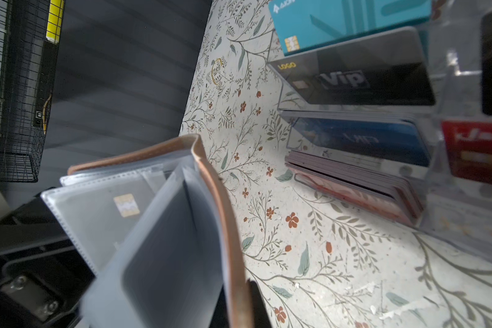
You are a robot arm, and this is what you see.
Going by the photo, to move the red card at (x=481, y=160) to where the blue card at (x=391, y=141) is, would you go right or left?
left
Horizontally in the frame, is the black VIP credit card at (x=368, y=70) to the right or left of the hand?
right
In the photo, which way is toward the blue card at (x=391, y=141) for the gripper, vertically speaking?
up
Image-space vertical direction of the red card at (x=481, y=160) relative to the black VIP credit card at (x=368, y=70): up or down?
down
